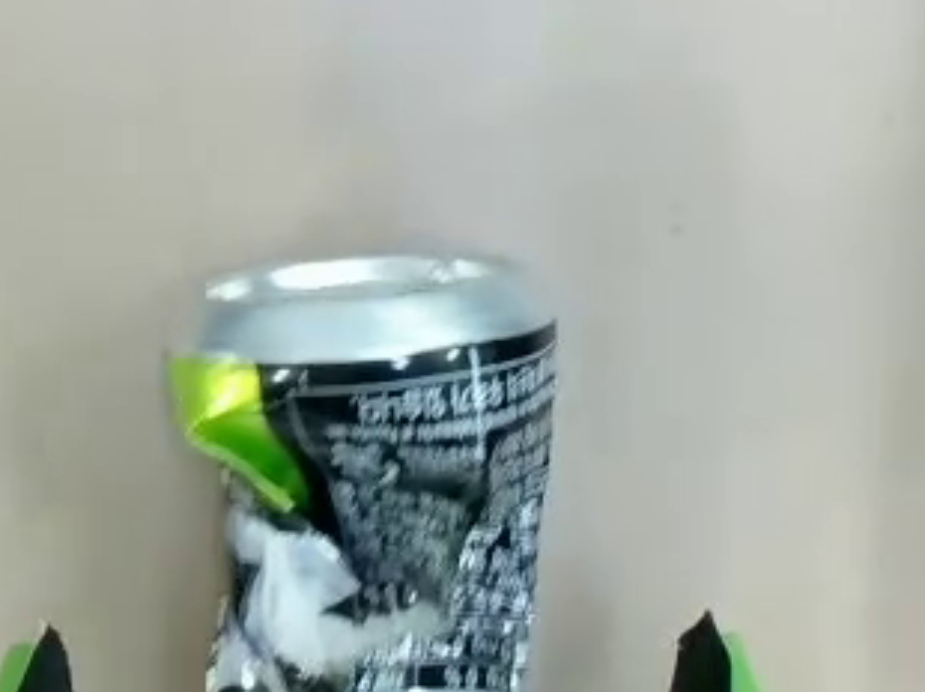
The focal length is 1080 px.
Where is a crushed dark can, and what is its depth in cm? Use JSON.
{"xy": [377, 544], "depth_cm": 12.7}
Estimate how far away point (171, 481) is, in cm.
16.9
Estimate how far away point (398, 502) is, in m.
0.125
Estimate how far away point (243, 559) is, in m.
0.137
